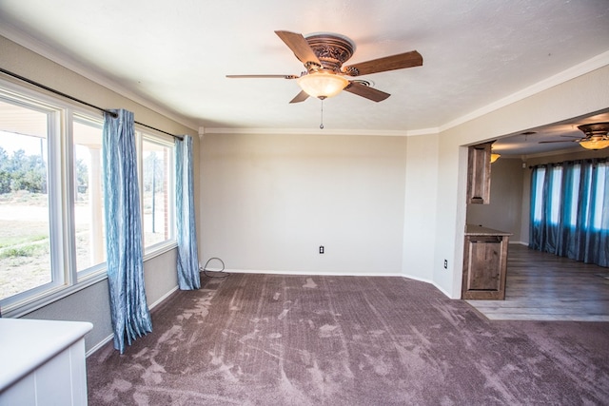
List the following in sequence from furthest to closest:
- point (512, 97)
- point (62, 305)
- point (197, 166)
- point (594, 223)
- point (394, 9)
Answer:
point (594, 223) > point (197, 166) > point (512, 97) > point (62, 305) > point (394, 9)

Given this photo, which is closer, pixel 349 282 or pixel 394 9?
pixel 394 9

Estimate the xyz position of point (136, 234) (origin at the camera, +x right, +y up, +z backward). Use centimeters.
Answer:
(-164, -31, -282)

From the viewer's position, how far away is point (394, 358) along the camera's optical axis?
2.50 m

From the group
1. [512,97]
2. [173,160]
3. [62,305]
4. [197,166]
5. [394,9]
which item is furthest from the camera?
[197,166]

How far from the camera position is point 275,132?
15.7 feet

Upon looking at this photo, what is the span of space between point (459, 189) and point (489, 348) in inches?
75.8

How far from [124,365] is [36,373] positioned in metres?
1.72

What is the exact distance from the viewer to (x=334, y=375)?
7.49ft

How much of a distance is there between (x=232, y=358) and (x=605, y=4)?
10.8ft

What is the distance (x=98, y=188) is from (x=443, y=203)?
13.8 feet

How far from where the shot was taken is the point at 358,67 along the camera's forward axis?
67.1 inches

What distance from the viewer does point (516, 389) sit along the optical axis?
7.05 ft

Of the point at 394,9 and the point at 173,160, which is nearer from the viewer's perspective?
the point at 394,9

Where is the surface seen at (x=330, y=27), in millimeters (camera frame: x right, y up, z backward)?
(151, 1014, -1663)

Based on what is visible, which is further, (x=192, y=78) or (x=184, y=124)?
(x=184, y=124)

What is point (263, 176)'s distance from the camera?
190 inches

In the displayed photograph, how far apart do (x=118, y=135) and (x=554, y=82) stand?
12.2ft

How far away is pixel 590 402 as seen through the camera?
2023 millimetres

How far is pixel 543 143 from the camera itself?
206 inches

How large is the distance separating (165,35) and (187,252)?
9.72 feet

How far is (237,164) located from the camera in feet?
15.9

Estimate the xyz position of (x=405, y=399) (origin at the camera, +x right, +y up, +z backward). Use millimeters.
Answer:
(714, -1387, -2033)
